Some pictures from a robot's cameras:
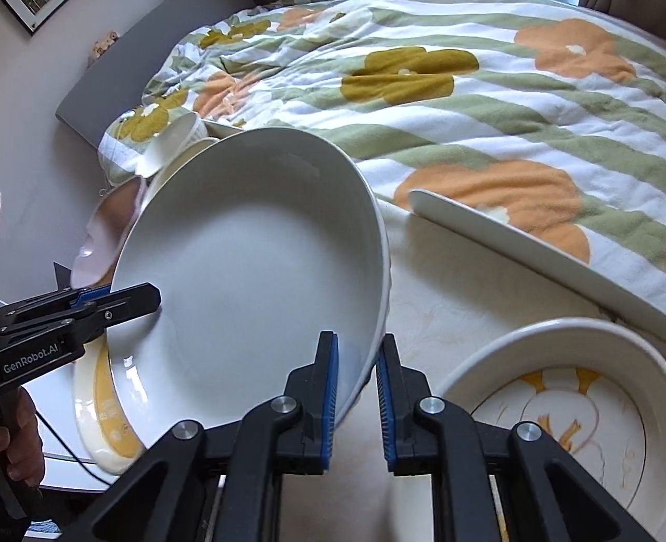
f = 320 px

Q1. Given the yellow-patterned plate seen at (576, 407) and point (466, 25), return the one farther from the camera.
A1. Point (466, 25), it's more distant.

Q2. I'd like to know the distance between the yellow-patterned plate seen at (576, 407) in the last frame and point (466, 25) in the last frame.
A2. About 0.836 metres.

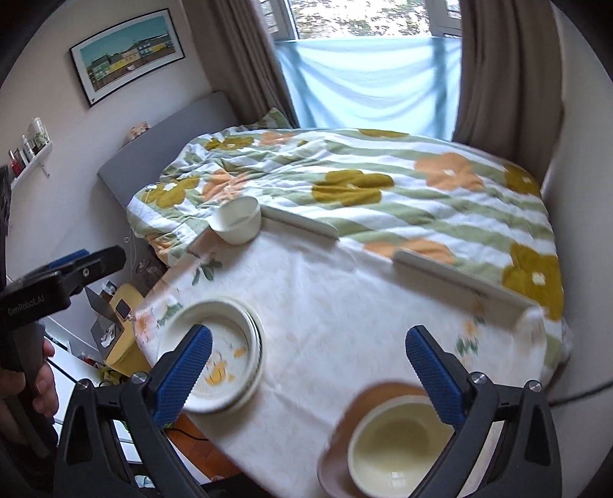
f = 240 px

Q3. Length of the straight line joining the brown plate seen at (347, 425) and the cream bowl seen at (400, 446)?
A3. Around 0.077 metres.

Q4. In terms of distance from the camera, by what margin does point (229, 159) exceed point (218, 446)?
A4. Roughly 0.862 metres farther from the camera.

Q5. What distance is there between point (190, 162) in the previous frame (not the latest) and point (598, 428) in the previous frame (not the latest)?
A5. Approximately 0.290 metres.

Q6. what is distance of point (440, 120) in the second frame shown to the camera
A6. The depth is 1.028 metres.

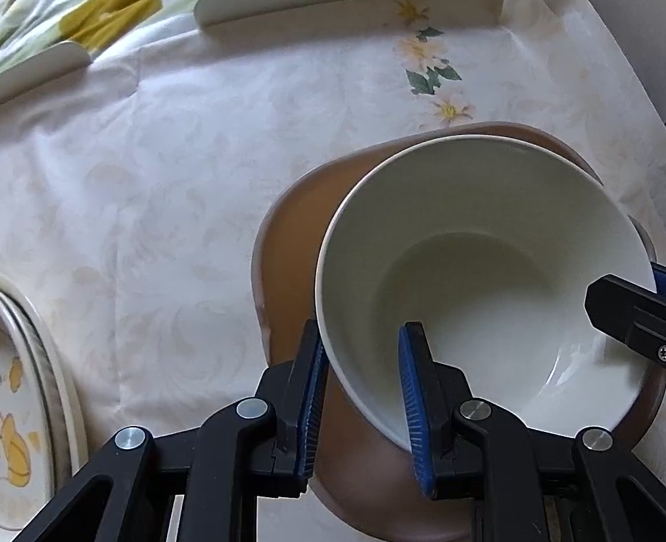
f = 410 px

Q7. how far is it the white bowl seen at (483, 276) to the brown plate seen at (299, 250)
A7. It comes to 0.071 metres.

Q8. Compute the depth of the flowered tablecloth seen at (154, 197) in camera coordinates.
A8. It's about 0.226 metres away.

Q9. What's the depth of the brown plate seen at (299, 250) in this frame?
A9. It's 0.145 metres away.

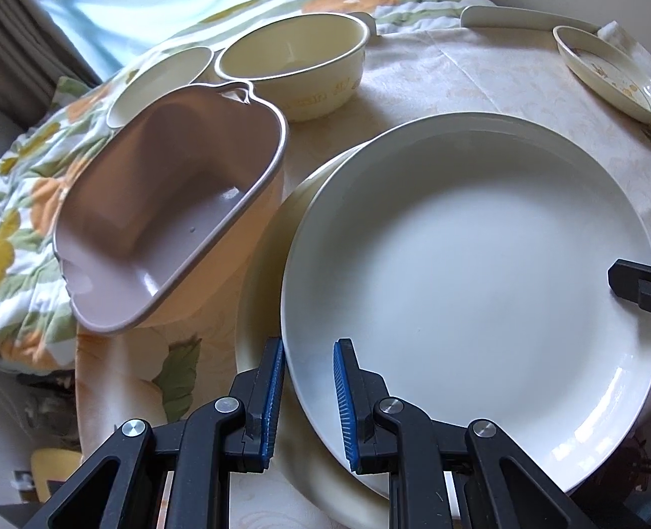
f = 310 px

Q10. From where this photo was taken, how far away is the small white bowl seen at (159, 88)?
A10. The small white bowl seen at (159, 88) sits about 0.239 metres away.

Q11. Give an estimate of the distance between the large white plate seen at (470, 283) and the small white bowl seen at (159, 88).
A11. Best guess: 0.314 metres.

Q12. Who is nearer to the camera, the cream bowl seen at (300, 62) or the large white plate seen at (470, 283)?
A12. Going with the large white plate.

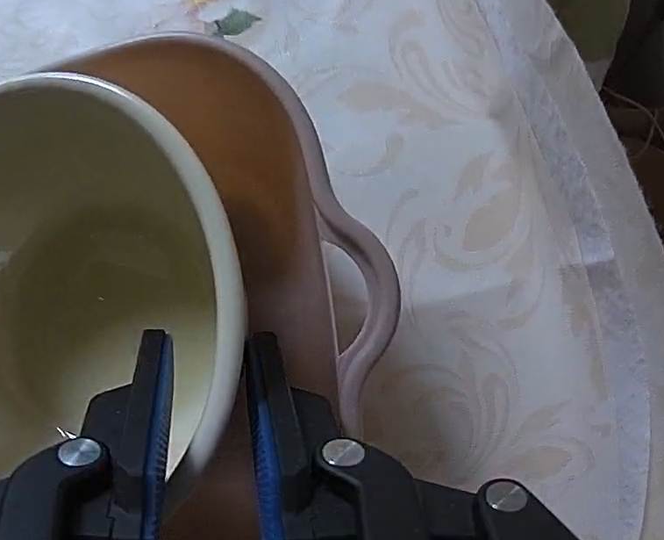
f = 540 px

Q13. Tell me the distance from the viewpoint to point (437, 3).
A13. Looks like 0.172 metres.

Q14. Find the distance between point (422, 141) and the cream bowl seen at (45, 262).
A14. About 0.125 metres, straight-line.

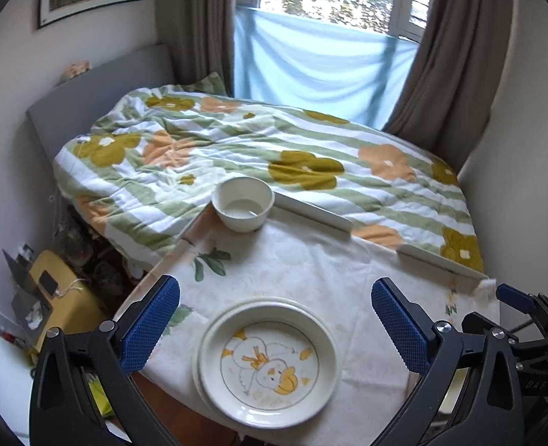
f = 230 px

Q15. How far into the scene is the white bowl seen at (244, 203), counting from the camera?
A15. About 0.471 metres from the camera.

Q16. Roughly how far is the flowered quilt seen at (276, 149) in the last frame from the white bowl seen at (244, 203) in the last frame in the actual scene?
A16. Roughly 0.528 metres.

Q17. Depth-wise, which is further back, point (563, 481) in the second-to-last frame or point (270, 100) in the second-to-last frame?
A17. Probably point (563, 481) in the second-to-last frame.

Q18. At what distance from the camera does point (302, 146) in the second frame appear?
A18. Estimated at 1.049 metres.

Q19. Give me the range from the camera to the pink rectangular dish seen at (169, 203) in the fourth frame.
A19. About 0.209 metres.

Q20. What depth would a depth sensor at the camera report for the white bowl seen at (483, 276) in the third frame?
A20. Roughly 0.149 metres.

